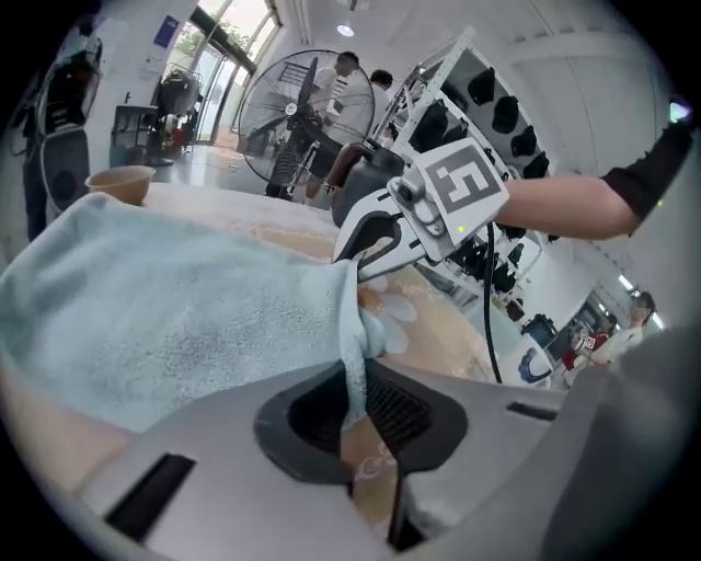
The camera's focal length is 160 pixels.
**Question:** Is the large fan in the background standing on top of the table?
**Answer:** No, it isn't

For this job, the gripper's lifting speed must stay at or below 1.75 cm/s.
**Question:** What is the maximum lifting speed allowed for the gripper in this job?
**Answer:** 1.75 cm/s

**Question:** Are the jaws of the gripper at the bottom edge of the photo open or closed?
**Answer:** Closed on the fabric

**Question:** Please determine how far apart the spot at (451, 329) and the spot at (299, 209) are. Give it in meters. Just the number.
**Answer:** 0.428

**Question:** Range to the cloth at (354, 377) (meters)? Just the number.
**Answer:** 0.095

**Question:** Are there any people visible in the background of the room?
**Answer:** Yes, there are

